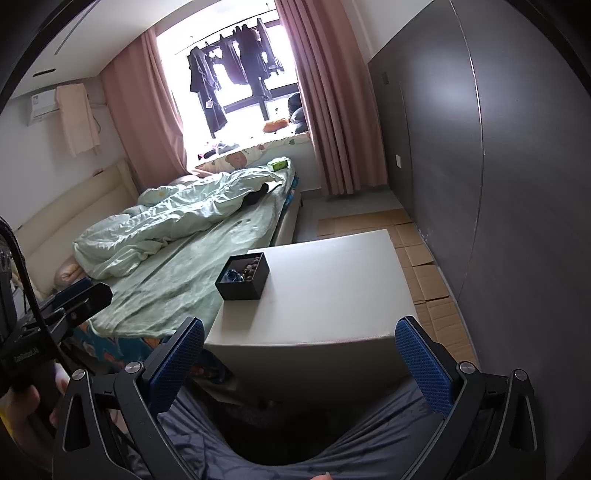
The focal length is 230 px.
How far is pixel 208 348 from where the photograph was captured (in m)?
0.448

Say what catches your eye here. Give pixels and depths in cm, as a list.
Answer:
- table [325,291]: 49.5 cm

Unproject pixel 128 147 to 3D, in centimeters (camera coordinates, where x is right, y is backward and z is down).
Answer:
(-192.7, -183.0, -121.1)

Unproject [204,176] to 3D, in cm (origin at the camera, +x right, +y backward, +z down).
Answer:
(-90.5, -197.4, -74.8)

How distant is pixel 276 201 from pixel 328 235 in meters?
0.502

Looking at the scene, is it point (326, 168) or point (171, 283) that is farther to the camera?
point (326, 168)

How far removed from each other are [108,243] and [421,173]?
188.6 centimetres

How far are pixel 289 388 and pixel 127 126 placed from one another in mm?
2804

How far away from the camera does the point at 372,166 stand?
1785 mm

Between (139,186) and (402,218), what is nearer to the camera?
(402,218)

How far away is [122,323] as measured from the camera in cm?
56.4

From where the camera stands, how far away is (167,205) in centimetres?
133.1

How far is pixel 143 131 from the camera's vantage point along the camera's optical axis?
1.725m

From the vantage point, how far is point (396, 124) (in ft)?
4.013

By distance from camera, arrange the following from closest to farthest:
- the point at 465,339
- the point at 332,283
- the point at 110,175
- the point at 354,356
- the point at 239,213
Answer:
1. the point at 354,356
2. the point at 332,283
3. the point at 465,339
4. the point at 239,213
5. the point at 110,175

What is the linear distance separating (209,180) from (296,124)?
0.973 metres

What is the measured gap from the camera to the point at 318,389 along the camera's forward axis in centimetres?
50.7

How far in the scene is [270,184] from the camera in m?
1.290
